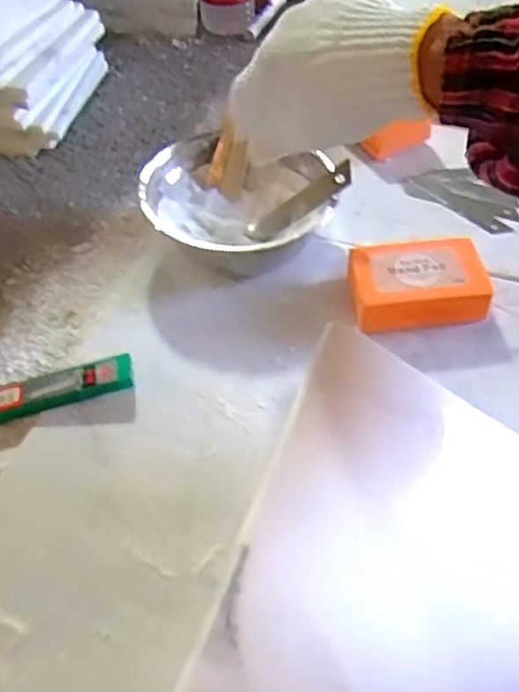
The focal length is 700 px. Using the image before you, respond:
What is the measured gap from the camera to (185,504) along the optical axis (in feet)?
1.340

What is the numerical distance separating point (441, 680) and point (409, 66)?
0.959 ft

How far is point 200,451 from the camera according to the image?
432 mm

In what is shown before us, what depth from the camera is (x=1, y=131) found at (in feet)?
2.146

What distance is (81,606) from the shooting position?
0.375 m

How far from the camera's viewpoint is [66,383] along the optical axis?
0.459 meters

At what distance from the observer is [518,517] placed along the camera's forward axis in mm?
393

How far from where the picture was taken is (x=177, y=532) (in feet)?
1.306

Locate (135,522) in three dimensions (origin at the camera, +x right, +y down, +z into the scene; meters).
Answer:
(-0.070, 0.100, 0.404)

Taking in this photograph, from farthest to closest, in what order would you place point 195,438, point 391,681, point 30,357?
point 30,357 → point 195,438 → point 391,681

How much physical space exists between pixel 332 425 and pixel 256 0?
2.105 ft

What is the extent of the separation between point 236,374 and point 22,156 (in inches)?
14.01

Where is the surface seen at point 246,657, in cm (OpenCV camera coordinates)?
(-0.5, 12.5, 28.5)

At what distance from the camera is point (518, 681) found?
34.6 cm

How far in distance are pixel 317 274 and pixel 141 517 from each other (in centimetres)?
22.6

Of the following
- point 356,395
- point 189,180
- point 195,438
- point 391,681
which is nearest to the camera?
point 391,681

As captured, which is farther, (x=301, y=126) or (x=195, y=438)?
(x=195, y=438)

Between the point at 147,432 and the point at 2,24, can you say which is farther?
the point at 2,24

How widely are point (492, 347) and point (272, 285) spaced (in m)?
0.165

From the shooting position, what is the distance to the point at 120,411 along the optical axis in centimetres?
45.3

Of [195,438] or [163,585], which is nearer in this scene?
[163,585]

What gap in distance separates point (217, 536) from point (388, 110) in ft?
0.817

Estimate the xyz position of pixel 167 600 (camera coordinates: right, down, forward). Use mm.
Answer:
(-48, 133, 374)
